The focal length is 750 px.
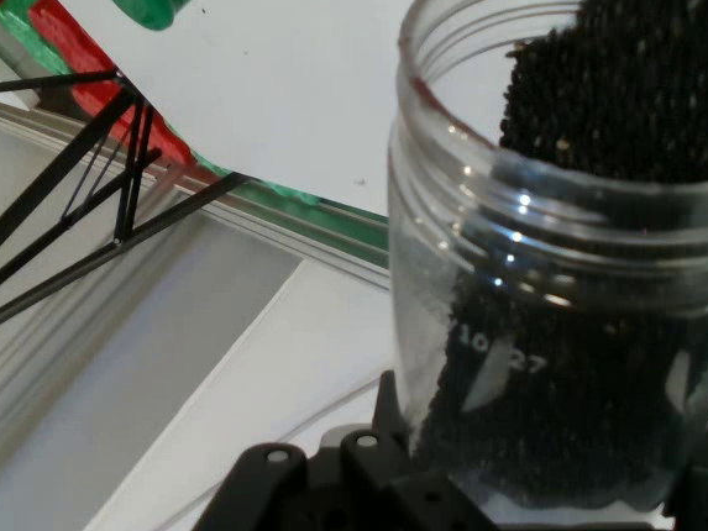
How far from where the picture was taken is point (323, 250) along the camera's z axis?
0.840 meters

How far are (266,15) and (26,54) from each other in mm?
820

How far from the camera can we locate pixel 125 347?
100.8 centimetres

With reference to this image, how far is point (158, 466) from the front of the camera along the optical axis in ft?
2.723

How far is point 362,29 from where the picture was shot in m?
0.389

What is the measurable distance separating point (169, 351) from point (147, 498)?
20.2cm

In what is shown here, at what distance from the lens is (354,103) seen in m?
0.462

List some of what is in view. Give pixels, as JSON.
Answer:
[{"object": "seeds", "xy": [617, 100]}]

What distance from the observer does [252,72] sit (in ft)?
1.727

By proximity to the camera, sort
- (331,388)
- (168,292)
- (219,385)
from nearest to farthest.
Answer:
(331,388) < (219,385) < (168,292)

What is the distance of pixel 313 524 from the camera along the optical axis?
128mm

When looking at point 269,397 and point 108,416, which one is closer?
point 269,397

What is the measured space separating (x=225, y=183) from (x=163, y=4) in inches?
20.65

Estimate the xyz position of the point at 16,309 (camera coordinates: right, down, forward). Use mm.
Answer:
(-345, 45, 780)

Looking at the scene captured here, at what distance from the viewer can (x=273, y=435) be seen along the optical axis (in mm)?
765

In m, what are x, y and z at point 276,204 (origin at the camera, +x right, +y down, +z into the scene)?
(-0.096, -0.076, 0.925)

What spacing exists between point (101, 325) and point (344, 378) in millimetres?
458
